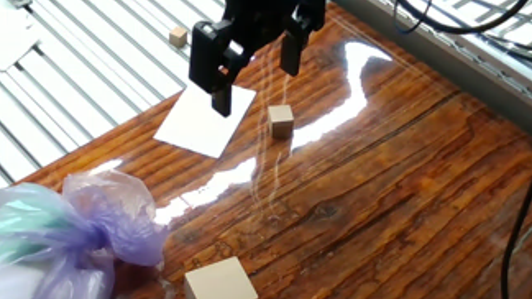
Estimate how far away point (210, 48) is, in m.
0.638
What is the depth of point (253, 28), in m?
0.660
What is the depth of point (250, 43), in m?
0.662
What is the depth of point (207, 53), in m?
0.645
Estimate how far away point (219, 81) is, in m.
0.681
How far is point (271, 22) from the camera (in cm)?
67.3
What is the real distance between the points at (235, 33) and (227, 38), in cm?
3.2
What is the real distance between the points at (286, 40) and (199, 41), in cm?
12.4
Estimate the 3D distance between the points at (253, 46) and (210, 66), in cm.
4.5
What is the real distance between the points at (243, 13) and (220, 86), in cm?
7.2
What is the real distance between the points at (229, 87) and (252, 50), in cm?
4.2
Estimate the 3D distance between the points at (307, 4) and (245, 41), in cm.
8.8
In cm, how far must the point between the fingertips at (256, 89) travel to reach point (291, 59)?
4.6
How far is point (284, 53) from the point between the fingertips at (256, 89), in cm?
4.7
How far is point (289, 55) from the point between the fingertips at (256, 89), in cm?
4.7
